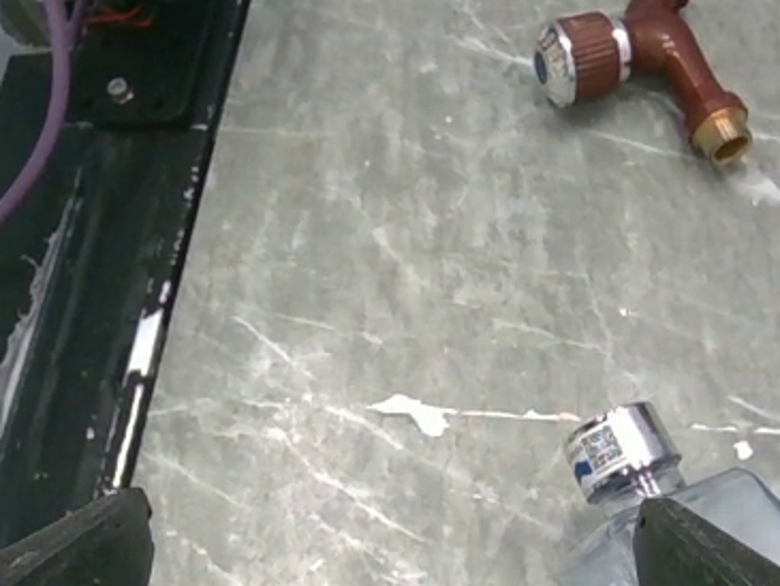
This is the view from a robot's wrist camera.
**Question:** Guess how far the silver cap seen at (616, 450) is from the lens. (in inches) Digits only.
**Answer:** 11.7

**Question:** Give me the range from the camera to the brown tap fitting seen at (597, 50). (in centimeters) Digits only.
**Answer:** 40.8

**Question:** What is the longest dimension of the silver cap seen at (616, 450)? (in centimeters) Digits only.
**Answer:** 3.2

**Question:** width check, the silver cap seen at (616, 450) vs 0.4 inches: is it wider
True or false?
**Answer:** True.

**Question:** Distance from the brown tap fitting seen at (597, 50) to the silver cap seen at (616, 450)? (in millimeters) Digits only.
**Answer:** 204

